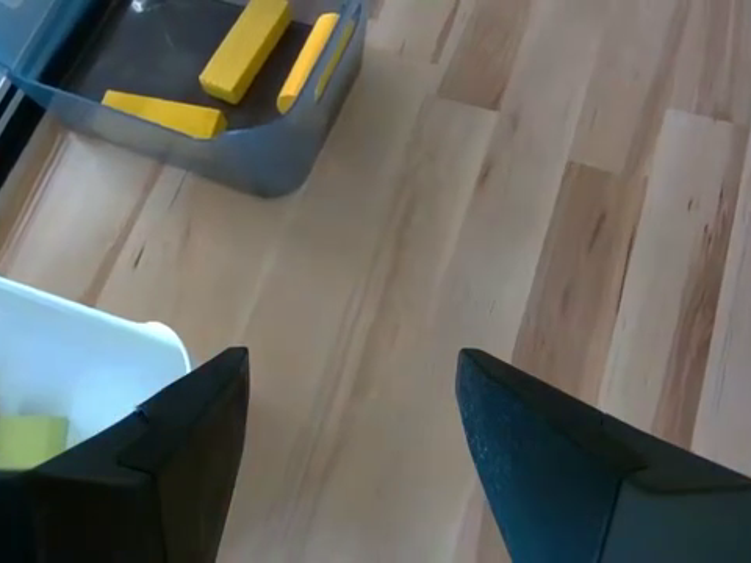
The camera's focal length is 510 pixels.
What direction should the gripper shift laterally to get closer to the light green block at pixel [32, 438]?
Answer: Left.
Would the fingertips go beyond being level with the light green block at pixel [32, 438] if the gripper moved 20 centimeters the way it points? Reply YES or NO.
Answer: YES.
